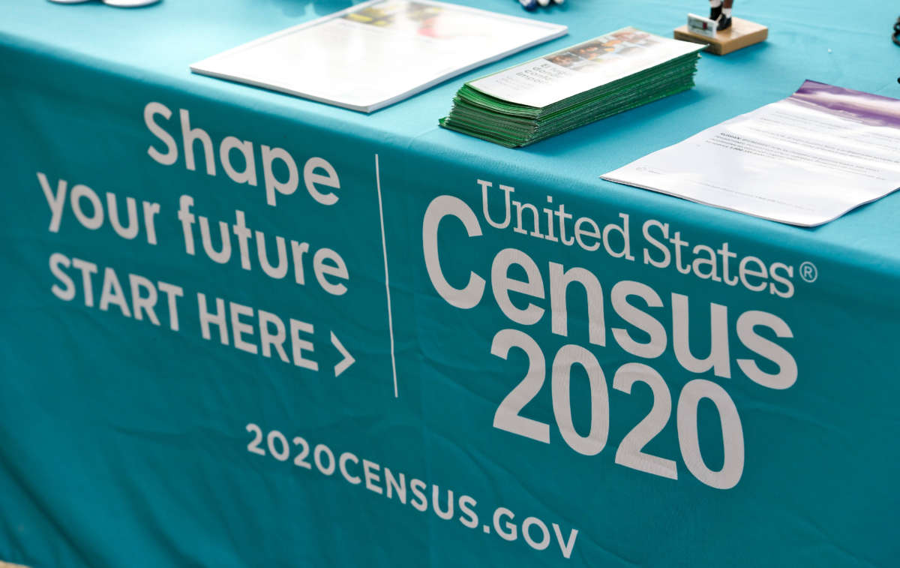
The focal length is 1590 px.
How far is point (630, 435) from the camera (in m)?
1.42
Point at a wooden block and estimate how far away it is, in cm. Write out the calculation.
Pixel: (727, 37)
Edges: (676, 39), (768, 33)
Size in the image = sqrt((768 - 676)**2 + (39 - 33)**2) = 92 px
Physical size ~ 9.5 cm
Depth = focal length * physical size / size in the image = 1590 * 9.5 / 92 = 164.2 cm
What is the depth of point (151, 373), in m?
1.74
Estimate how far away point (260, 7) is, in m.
1.80
